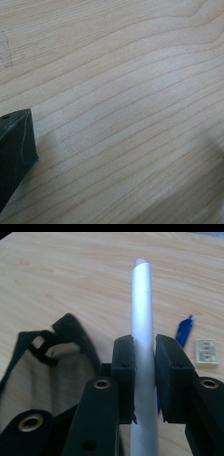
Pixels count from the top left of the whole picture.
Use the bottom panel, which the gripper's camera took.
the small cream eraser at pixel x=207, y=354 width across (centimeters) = 2
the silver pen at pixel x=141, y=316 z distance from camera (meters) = 0.11
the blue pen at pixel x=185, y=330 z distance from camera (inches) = 10
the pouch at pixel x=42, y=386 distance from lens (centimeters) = 24
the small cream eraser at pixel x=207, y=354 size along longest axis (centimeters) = 3
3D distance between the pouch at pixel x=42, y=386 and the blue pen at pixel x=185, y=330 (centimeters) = 18
